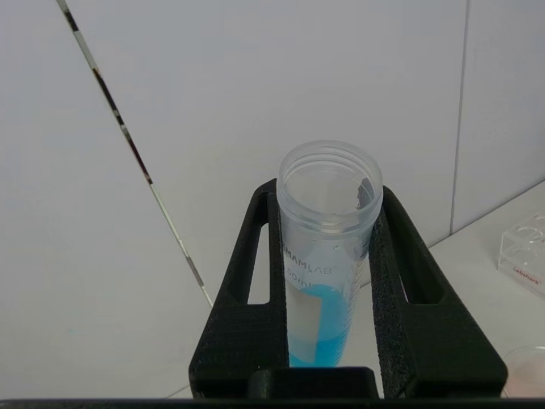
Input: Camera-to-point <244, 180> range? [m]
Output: 0.397 m.
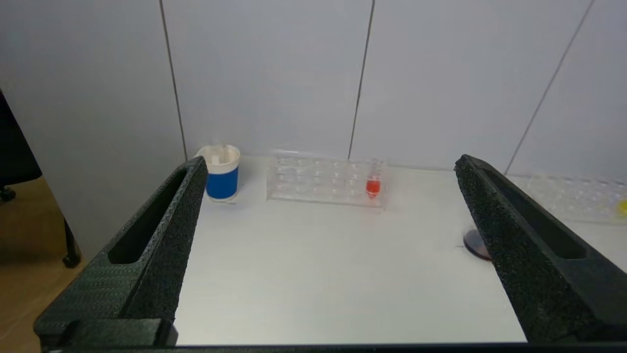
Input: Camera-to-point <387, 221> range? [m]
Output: 0.610 m.
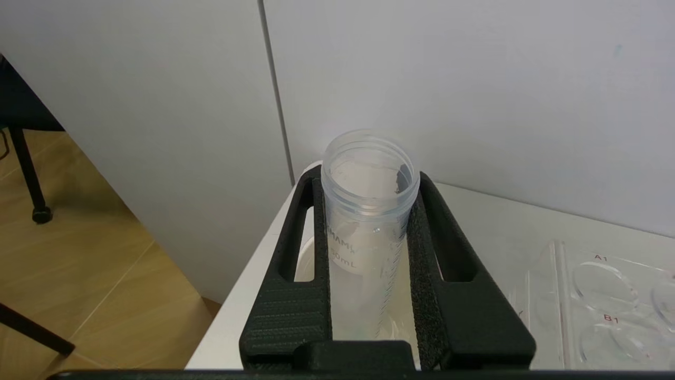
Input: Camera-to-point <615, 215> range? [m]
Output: 0.283 m.
